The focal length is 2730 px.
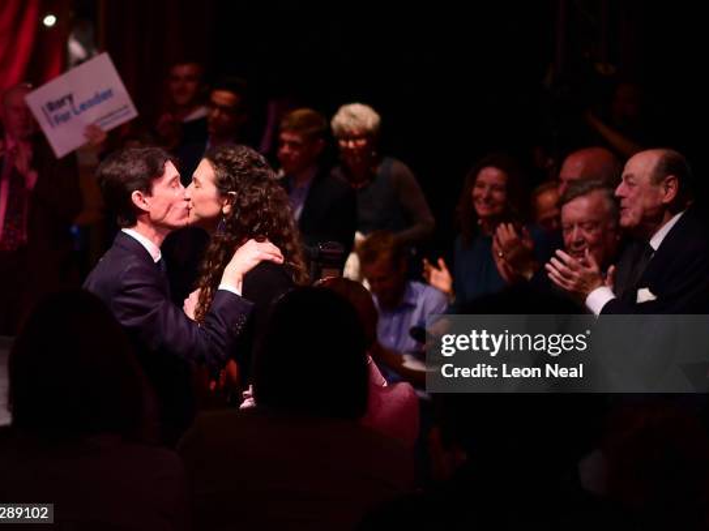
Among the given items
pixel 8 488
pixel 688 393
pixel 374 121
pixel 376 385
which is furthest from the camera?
pixel 374 121

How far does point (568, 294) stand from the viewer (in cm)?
780

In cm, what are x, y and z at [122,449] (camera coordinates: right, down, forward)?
(-36, 29, 427)

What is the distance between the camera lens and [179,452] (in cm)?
456

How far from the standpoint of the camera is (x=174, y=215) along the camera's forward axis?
6.45m

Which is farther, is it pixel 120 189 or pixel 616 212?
pixel 616 212

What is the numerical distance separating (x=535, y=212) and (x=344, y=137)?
82 centimetres

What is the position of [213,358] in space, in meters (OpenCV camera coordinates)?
(-0.32, 0.21, 6.17)

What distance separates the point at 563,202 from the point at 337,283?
6.77ft

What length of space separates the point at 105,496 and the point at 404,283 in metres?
5.41

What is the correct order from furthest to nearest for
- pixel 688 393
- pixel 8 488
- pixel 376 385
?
1. pixel 688 393
2. pixel 376 385
3. pixel 8 488

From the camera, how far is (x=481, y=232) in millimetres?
9875

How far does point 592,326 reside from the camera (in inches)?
280

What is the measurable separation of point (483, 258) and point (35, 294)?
8.85ft

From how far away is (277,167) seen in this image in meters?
11.9

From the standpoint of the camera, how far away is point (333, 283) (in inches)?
240

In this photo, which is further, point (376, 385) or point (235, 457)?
point (376, 385)

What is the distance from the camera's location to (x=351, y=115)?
35.4ft

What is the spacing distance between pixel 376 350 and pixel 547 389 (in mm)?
4716

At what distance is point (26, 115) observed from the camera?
11320 millimetres

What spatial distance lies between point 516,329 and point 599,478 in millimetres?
375

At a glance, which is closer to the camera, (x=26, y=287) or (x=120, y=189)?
(x=120, y=189)

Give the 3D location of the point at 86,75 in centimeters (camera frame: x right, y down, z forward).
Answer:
(-104, -74, 1060)
